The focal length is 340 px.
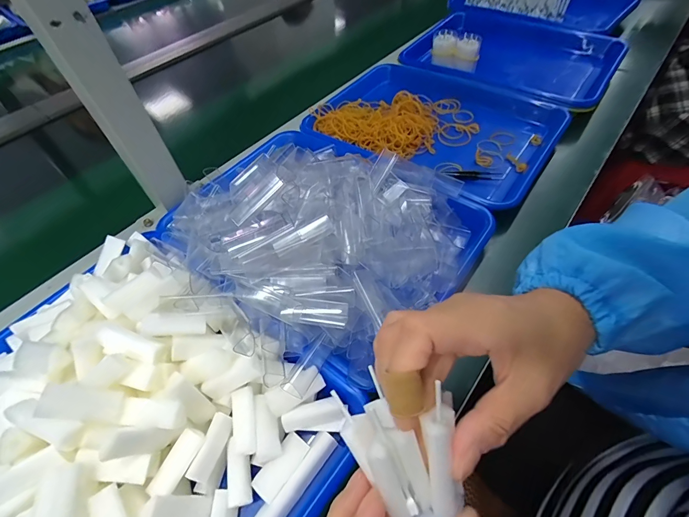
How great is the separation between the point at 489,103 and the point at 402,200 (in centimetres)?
30.0

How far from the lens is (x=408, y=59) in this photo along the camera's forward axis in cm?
59.0

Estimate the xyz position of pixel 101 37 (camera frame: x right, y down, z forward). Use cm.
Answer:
(-21.2, -19.3, 29.7)

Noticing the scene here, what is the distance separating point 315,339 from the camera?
0.968ft

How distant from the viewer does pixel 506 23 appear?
67.0cm

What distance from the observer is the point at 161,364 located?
0.26m

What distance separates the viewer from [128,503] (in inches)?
8.92

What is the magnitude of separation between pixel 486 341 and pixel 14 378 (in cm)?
31.9

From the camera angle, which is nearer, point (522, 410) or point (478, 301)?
point (522, 410)

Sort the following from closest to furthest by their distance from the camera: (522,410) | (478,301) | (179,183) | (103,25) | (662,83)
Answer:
(522,410)
(478,301)
(179,183)
(662,83)
(103,25)

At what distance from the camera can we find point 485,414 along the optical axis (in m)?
0.17

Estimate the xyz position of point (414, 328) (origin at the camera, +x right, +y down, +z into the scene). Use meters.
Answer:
(0.033, 0.033, 0.162)

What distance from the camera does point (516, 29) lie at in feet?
2.16

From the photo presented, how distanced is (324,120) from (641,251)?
417 mm

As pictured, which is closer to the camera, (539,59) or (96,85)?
(96,85)

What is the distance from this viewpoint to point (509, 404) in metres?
0.17

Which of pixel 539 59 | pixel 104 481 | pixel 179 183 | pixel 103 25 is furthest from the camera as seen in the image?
pixel 103 25

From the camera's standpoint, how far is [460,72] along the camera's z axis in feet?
1.84

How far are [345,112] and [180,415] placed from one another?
460mm

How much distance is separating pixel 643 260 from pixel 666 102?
90.8 cm

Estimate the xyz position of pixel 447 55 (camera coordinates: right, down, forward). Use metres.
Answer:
(0.171, -0.338, 0.565)

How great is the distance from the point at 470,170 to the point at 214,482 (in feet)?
1.41

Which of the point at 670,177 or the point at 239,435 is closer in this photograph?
the point at 239,435
